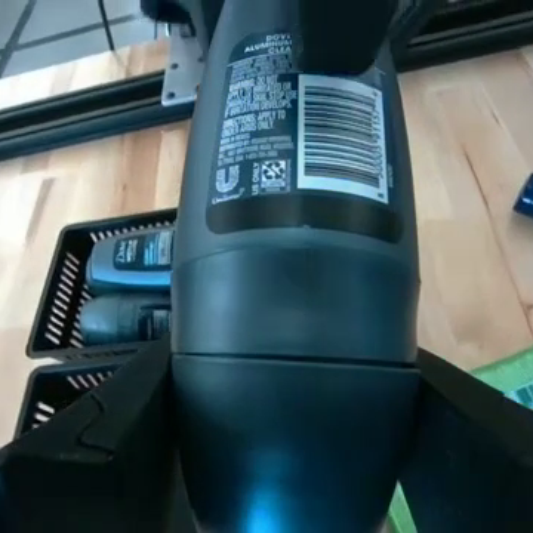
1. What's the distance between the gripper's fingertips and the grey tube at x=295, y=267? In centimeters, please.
I'd put it at 4.4 cm.
